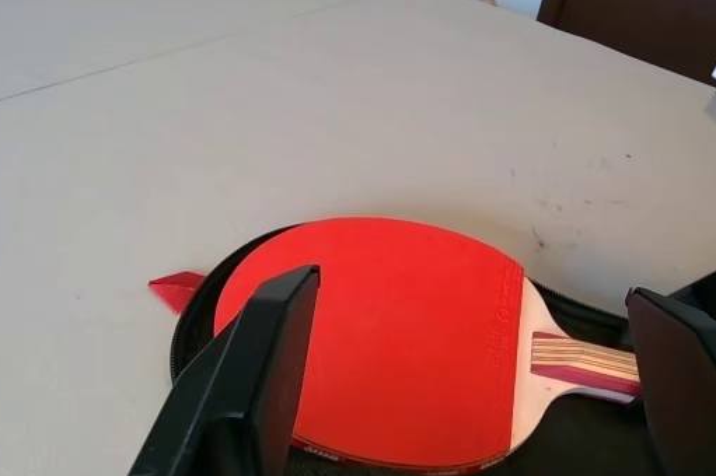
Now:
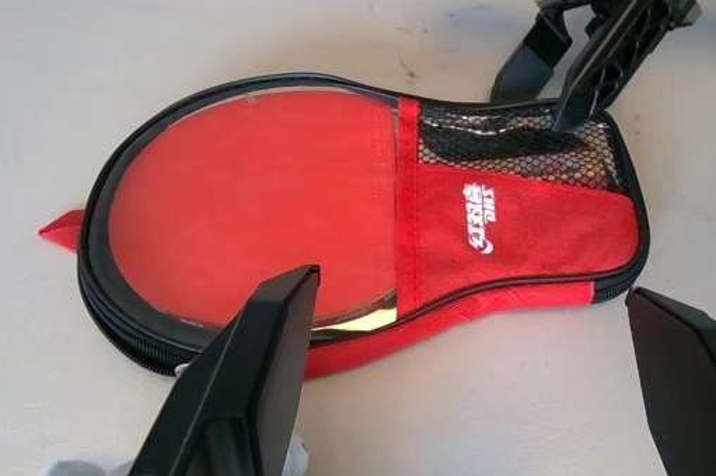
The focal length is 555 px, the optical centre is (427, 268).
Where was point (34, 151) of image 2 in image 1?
[173, 209]
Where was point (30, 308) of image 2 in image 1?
[112, 354]
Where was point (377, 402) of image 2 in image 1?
out of view
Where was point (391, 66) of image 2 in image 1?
[523, 231]
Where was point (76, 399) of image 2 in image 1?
[120, 468]
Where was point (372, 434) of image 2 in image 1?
out of view
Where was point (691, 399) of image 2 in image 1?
on the gripper
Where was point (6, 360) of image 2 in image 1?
[68, 400]
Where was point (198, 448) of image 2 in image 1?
on the gripper
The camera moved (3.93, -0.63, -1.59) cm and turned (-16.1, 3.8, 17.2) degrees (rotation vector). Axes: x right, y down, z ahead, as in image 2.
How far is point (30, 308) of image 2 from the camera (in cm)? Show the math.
Match in image 1: (112, 354)
Lens distortion: small
Corrected for the turn = (112, 354) rotated by (16.1, -3.8, -17.2) degrees = (89, 296)
Parallax in x = 89 - 30 = 59 px
Pixels from centre = 89 - 427 = -338 px
Depth = (focal length * move right - pixels from centre * move ahead) / parallax = (555 * 3.93 - (-338) * (-1.59)) / 59 = (2181.15 - 537.42) / 59 = 1643.73 / 59 = 27.9 cm
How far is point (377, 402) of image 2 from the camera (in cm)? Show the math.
Match in image 1: out of view, so can't triangulate
Estimated depth ~ 25.3 cm
